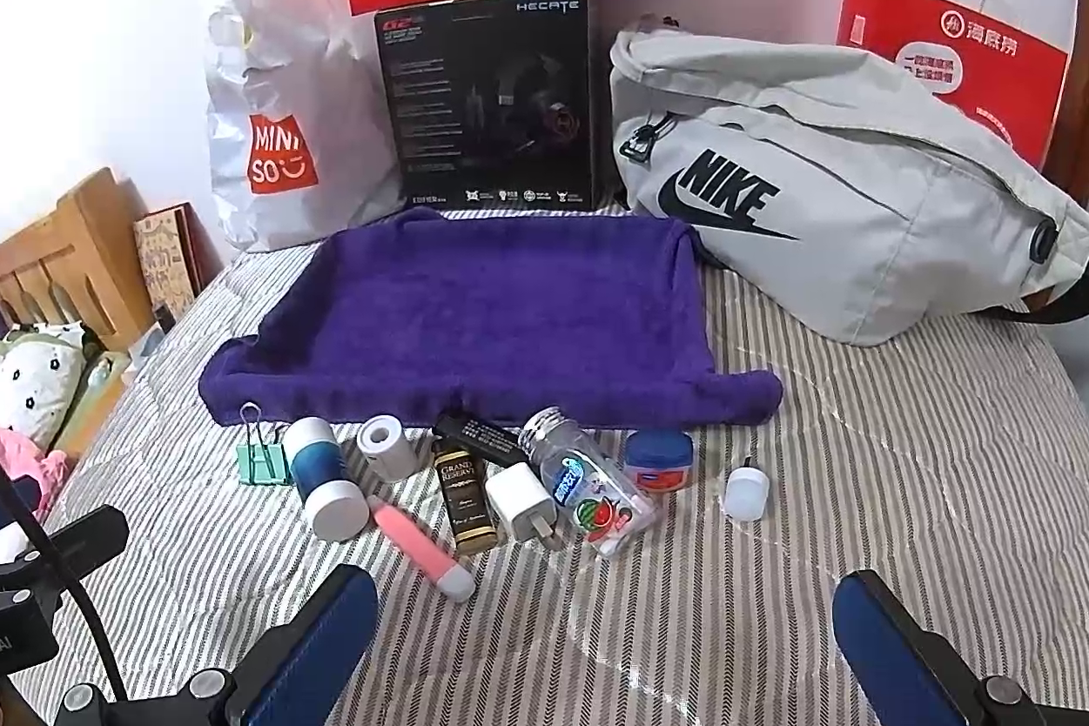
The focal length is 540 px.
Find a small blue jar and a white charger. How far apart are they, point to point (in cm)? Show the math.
Small blue jar: at (659, 459), depth ≈ 27.5 cm
White charger: at (522, 502), depth ≈ 26.4 cm
Offset in the image plane ≈ 7.2 cm
Depth offset = 27.5 - 26.4 = 1.1 cm
Total distance = √(offset in the image plane² + depth offset²) = √(7.2² + 1.1²) = 7.3 cm
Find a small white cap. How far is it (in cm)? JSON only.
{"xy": [746, 494], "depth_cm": 27.6}
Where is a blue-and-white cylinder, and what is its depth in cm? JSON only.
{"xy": [322, 476], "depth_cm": 26.6}
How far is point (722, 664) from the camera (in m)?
0.227
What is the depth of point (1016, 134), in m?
0.359
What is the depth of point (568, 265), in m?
0.441
